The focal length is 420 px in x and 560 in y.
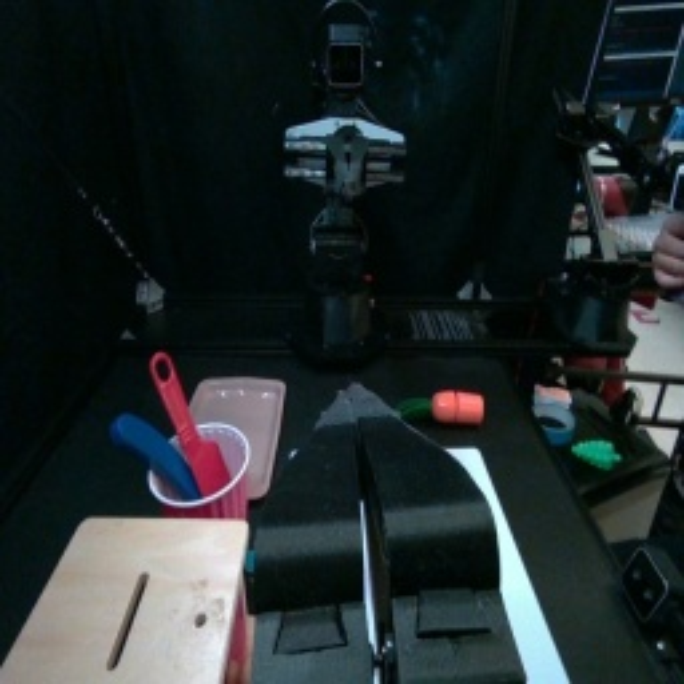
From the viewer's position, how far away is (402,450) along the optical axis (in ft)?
0.33

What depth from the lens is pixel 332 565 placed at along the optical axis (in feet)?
0.23

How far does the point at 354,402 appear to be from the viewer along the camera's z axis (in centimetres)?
13.2

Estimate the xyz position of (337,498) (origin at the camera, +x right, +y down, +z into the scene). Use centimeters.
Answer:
(-0.1, 2.3, 8.4)

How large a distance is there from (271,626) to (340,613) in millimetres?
12

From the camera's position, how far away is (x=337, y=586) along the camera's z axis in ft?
0.23

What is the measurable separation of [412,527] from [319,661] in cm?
2.4

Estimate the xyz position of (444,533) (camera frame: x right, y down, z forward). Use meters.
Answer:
(0.018, 0.025, 0.073)

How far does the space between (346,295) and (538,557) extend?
0.37m

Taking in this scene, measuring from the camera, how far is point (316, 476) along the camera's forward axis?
90mm

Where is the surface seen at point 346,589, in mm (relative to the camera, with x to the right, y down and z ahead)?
(1, 31, 70)

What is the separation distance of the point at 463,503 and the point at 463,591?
1.2cm

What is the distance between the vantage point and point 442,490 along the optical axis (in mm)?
83

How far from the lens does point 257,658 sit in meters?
0.07

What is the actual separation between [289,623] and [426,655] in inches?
0.90

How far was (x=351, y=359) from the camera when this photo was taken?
660 mm

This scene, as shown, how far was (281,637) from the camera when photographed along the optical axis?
6.9cm
